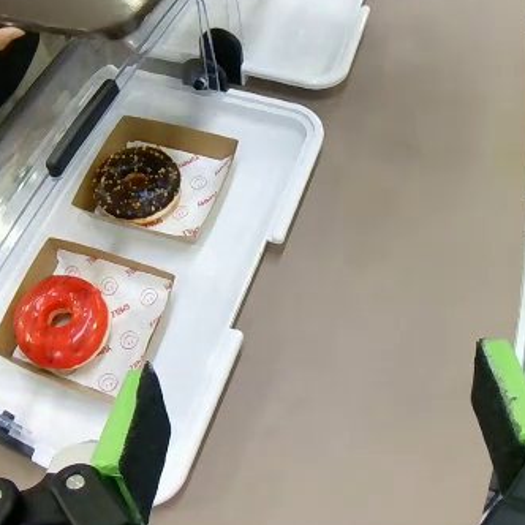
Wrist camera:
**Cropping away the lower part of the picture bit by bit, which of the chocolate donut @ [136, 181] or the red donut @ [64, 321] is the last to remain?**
the chocolate donut

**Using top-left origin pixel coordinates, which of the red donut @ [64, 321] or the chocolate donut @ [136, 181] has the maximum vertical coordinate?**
the red donut

